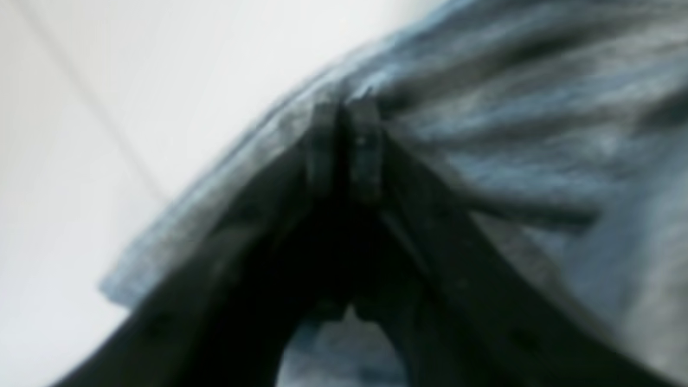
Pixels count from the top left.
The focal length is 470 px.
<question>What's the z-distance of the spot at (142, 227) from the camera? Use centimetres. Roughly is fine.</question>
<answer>That's 15 cm.</answer>
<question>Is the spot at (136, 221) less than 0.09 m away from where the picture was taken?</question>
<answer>No.</answer>
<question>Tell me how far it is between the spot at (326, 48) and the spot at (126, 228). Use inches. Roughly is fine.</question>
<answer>Roughly 3 in.</answer>
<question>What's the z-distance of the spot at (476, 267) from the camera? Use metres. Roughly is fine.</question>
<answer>It's roughly 0.07 m from the lens.</answer>
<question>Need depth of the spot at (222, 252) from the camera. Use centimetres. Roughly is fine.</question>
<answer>Its depth is about 8 cm.</answer>
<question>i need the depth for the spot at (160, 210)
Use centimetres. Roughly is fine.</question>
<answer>Approximately 14 cm.</answer>
